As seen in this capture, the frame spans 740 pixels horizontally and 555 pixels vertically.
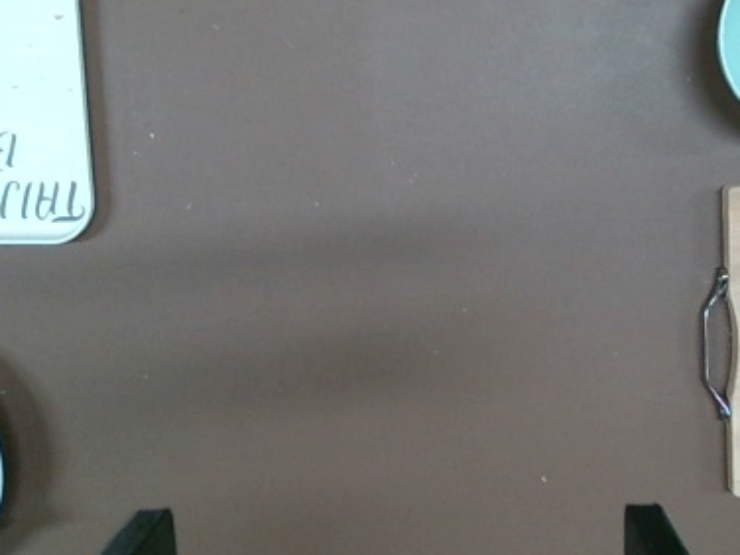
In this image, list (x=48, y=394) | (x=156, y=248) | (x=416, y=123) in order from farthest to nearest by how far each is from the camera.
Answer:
(x=48, y=394)
(x=156, y=248)
(x=416, y=123)

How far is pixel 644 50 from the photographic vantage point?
1.699ft

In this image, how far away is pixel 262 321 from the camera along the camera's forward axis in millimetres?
603

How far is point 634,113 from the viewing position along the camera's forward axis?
0.528 meters

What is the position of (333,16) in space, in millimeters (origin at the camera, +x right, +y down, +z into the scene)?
(-26, -189, 550)

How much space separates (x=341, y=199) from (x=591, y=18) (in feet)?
0.736

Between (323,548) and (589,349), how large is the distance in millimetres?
268

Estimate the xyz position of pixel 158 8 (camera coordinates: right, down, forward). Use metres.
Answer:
(-0.155, -0.198, 0.570)

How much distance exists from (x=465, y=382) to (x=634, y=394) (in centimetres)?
12.9

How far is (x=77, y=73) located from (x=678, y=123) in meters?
0.445

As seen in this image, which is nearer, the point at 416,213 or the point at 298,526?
the point at 416,213

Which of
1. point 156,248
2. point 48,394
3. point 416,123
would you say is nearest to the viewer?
point 416,123

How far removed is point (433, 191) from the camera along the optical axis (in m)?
0.562

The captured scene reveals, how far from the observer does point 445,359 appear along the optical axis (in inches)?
23.01

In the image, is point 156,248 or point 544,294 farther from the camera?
point 156,248

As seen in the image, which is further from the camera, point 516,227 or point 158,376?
point 158,376

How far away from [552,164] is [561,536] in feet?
0.956

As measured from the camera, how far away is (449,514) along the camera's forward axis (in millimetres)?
607

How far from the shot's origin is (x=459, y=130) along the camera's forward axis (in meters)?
0.551

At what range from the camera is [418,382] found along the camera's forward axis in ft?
1.940

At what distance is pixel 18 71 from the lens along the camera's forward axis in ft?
1.951

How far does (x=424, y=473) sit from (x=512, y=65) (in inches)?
12.56

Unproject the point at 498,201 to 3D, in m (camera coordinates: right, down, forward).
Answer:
(0.096, -0.056, 0.556)
